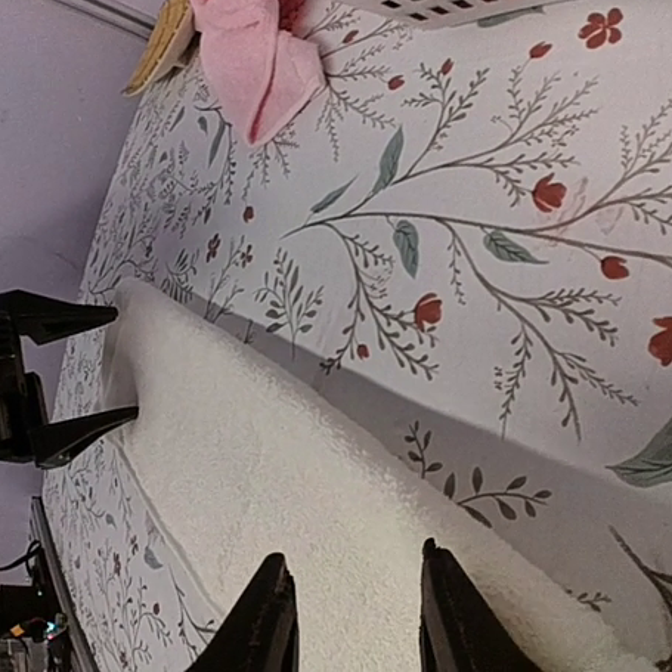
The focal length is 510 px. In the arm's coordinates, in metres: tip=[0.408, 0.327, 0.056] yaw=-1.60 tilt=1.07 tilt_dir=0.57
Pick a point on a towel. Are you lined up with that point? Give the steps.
Towel: pixel (248, 465)
Spot straight below the gripper: (464, 552)
Offset right in the image ≈ -0.107 m
Offset up in the image ≈ 0.030 m
Image right, in the arm's axes = (cos(yaw), sin(yaw)) = (cos(-1.60), sin(-1.60)) = (-0.029, -1.000)
Image up, in the arm's axes = (-sin(yaw), cos(yaw)) = (1.000, -0.029)
Move = offset right × image right + offset up × image up = -0.107 × (-0.029, -1.000) + 0.030 × (1.000, -0.029) = (0.033, 0.106) m
Target = tip + move = (0.408, 0.327) + (0.033, 0.106) = (0.441, 0.433) m
Length of the move = √(0.033² + 0.106²) = 0.111 m
Lined up (within 0.02 m)? 0.111 ≥ 0.02, so no
